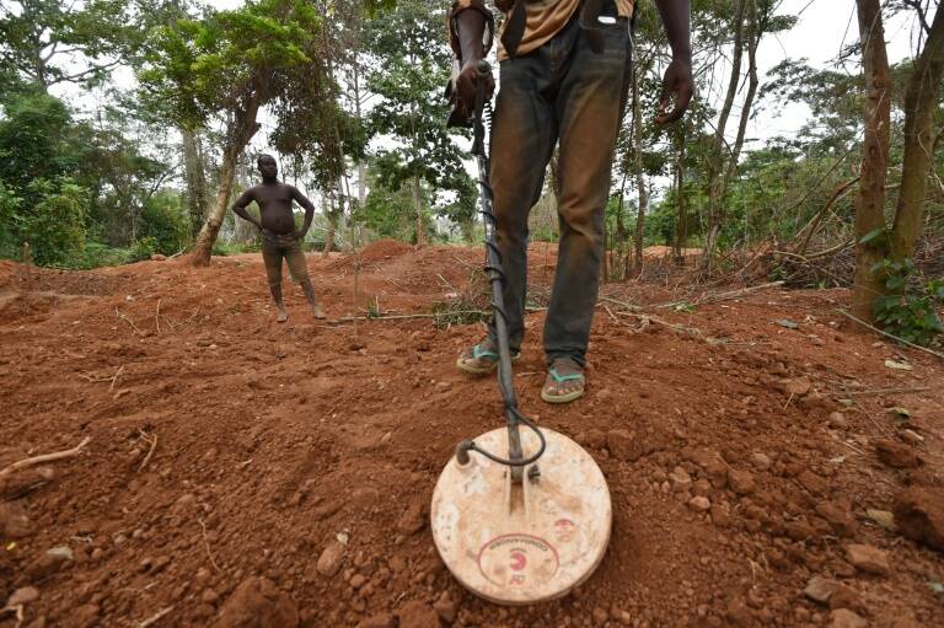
[request] teleop here, will the blue flip-flop at (479, 360) fit between the pads at 0.16 feet open? Reply YES or NO.
[reply] NO
